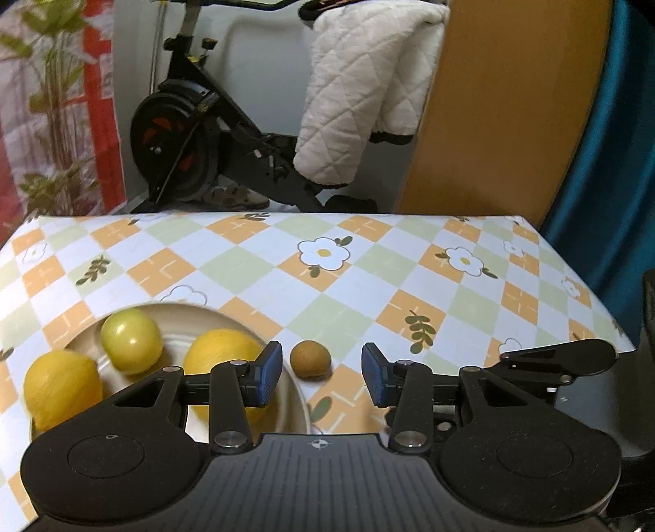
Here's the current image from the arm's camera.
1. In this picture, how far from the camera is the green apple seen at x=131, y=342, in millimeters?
169 mm
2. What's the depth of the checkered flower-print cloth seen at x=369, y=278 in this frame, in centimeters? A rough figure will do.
31 cm
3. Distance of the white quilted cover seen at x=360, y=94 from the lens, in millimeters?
565 mm
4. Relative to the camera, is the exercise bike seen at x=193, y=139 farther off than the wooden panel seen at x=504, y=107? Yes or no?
yes
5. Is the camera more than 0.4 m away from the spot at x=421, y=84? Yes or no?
yes
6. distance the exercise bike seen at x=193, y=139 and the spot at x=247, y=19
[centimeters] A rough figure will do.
55 cm
